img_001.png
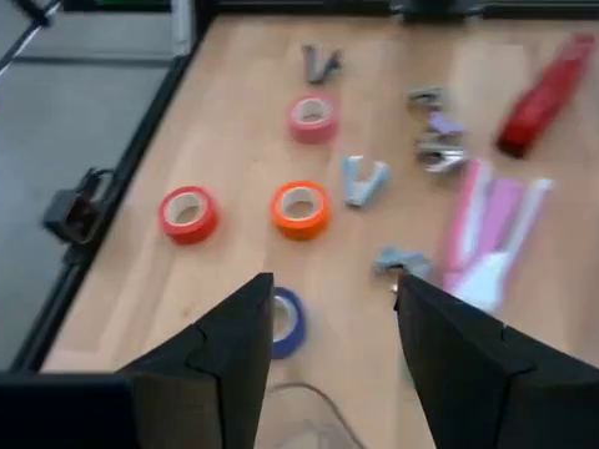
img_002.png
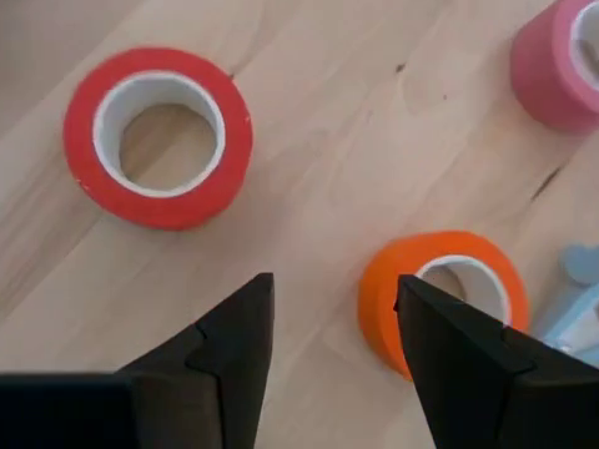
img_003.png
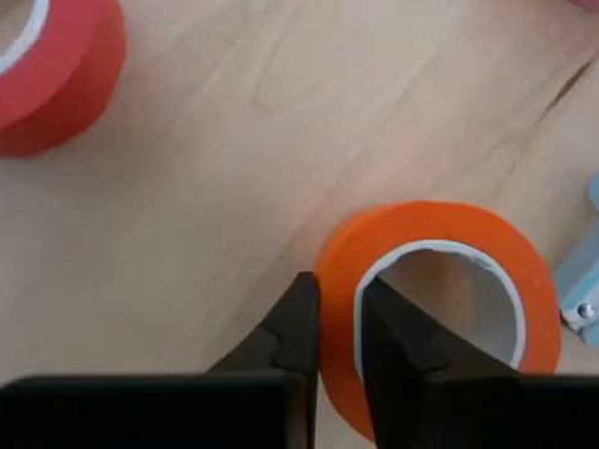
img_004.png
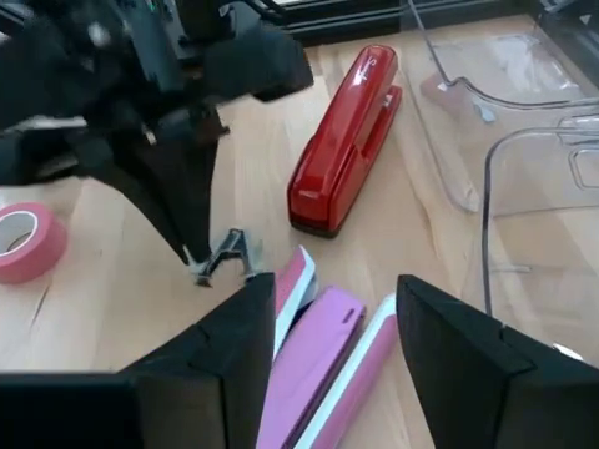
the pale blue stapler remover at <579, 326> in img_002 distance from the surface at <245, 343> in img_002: 16 cm
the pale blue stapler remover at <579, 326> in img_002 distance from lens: 17 cm
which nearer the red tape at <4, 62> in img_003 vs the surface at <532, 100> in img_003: the red tape at <4, 62> in img_003
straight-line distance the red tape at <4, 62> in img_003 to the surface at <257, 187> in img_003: 6 cm
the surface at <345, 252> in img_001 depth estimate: 41 cm
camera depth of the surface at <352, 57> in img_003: 12 cm
